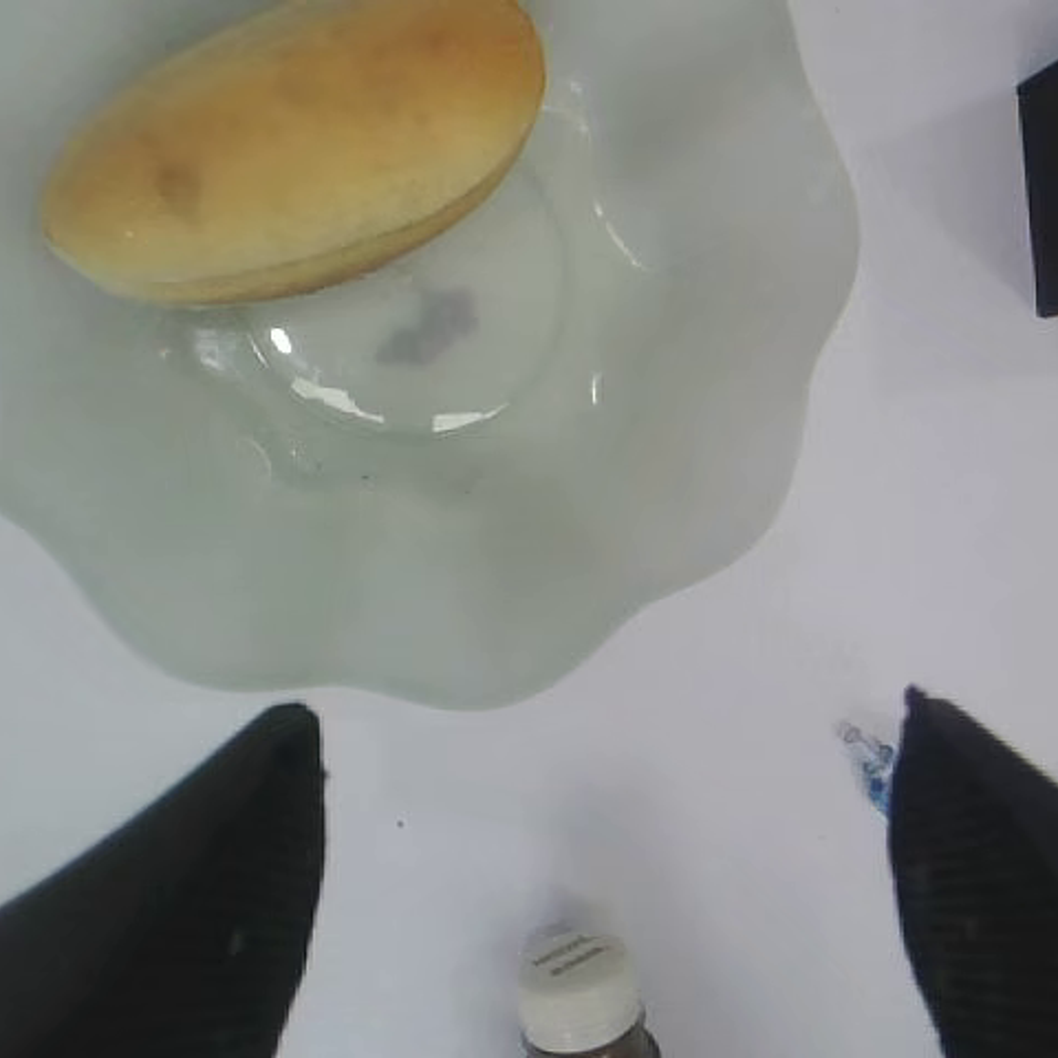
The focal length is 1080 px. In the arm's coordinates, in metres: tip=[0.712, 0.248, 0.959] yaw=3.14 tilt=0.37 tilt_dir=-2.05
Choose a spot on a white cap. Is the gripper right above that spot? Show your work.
White cap: at (580, 1003)
Going straight down, the gripper lands at: (492, 582)
Error right in the image ≈ 0.021 m
Error up in the image ≈ -0.105 m
Image right, in the arm's axes = (cos(yaw), sin(yaw)) = (cos(3.14), sin(3.14)) = (-1.000, 0.002)
Image up, in the arm's axes = (-sin(yaw), cos(yaw)) = (-0.002, -1.000)
Move = error right × image right + error up × image up = 0.021 × (-1.000, 0.002) + (-0.105) × (-0.002, -1.000) = (-0.021, 0.105) m
Target = tip + move = (0.712, 0.248) + (-0.021, 0.105) = (0.691, 0.353) m
Distance to move = √((-0.021)² + 0.105²) = 0.107 m
Lined up (within 0.02 m)? 0.107 ≥ 0.02, so no
